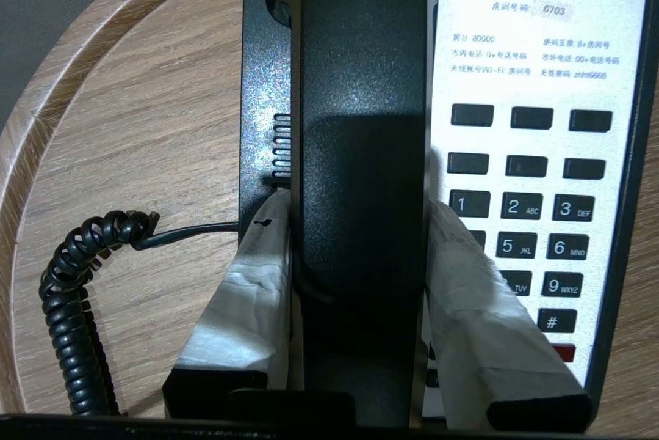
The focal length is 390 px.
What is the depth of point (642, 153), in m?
0.145
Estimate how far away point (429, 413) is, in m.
0.159
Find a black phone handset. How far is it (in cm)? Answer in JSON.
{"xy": [363, 153], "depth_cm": 11.8}
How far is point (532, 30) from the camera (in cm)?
13.8
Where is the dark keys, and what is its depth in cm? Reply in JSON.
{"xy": [528, 208], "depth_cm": 14.7}
